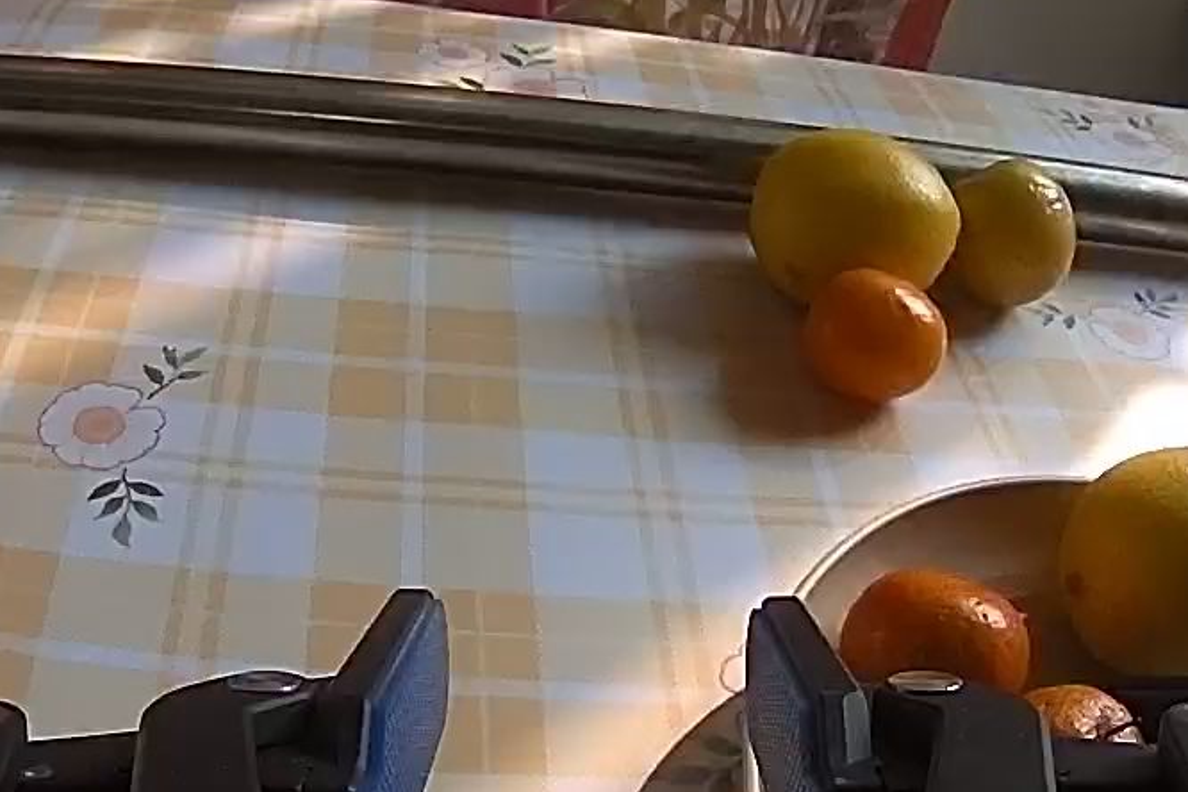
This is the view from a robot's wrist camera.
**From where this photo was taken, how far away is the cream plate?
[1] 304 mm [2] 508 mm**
1

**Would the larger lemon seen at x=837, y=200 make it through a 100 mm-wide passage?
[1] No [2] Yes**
2

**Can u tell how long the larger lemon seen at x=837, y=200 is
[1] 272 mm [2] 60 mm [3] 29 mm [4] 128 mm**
2

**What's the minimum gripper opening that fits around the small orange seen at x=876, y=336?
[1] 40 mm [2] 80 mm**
1

